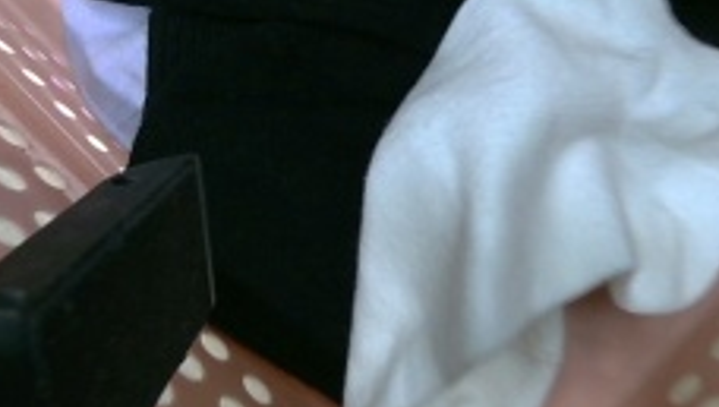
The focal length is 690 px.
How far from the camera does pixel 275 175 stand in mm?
166

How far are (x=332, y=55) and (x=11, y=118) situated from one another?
3.56 inches

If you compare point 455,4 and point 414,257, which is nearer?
point 414,257

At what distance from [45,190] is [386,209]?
88mm

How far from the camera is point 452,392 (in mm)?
160

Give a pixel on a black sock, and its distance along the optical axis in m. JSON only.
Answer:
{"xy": [304, 48], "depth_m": 0.166}

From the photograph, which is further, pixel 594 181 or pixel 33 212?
pixel 33 212

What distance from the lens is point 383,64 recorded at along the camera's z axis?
0.542 feet

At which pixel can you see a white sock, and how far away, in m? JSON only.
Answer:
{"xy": [540, 190], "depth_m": 0.136}

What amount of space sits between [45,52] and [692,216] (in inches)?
7.16

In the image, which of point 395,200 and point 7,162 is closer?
point 395,200

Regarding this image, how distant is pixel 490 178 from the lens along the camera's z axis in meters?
0.130

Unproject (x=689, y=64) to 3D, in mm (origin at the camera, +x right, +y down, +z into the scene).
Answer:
(76, -32, 148)

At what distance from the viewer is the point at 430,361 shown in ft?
0.466

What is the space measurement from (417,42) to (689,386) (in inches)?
4.21

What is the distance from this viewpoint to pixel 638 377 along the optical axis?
181 millimetres

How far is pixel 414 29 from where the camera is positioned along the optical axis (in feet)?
0.528

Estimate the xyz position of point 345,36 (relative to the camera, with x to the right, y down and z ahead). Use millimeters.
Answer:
(-3, -41, 164)

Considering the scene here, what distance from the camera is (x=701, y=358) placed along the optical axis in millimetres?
166
